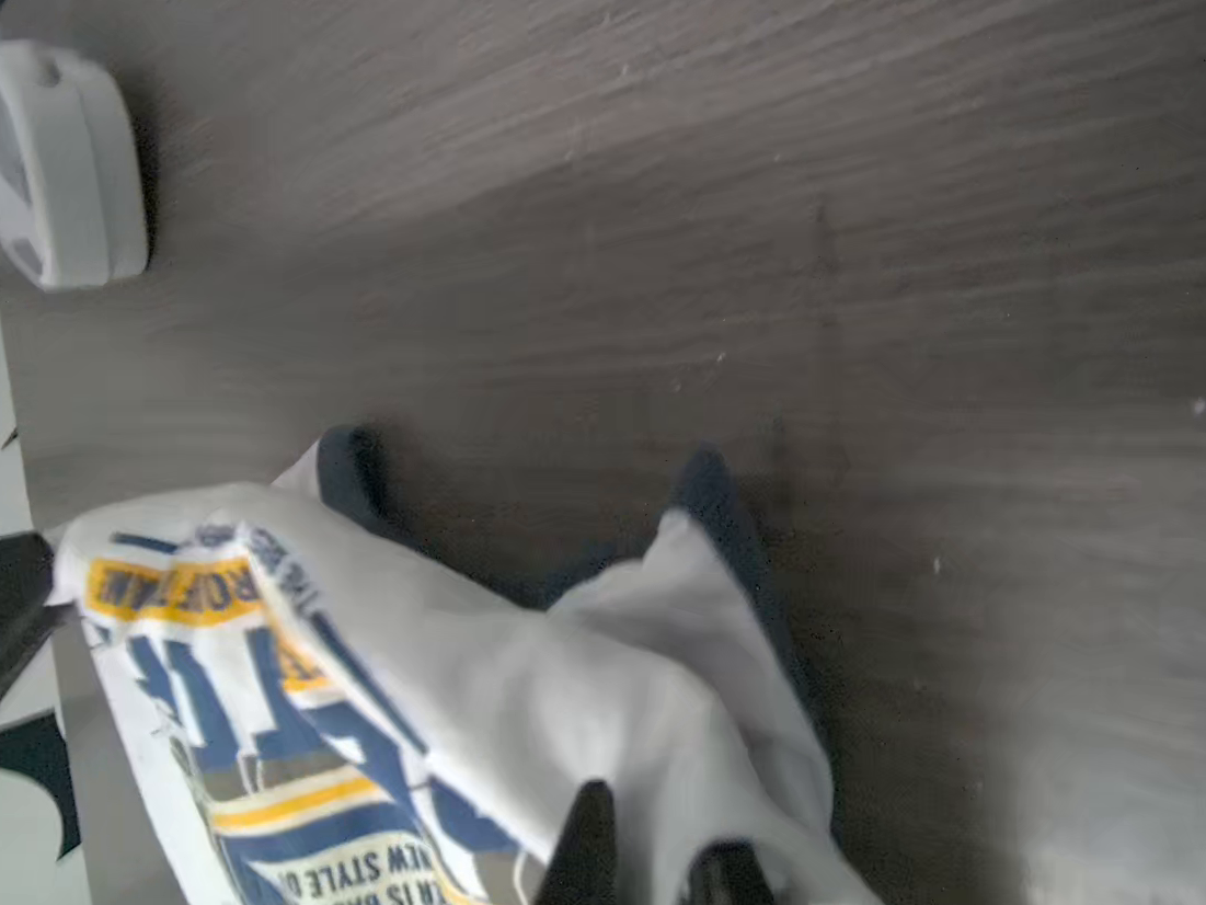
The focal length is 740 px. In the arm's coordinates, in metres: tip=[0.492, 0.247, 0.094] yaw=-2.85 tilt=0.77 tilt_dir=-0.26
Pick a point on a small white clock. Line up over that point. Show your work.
Small white clock: at (48, 165)
Spot straight below the gripper: (659, 809)
Offset right in the picture ≈ -0.339 m
Offset up in the picture ≈ 0.117 m
Picture right, in the arm's axes = (cos(yaw), sin(yaw)) = (cos(-2.85), sin(-2.85)) = (-0.958, -0.287)
Picture up, in the arm's axes = (-sin(yaw), cos(yaw)) = (0.287, -0.958)
Move = offset right × picture right + offset up × picture up = -0.339 × (-0.958, -0.287) + 0.117 × (0.287, -0.958) = (0.358, -0.015) m
Target = tip + move = (0.492, 0.247) + (0.358, -0.015) = (0.850, 0.232) m
Distance to move = √(0.358² + (-0.015)²) = 0.358 m
Already lined up (within 0.02 m)? 0.358 ≥ 0.02, so no
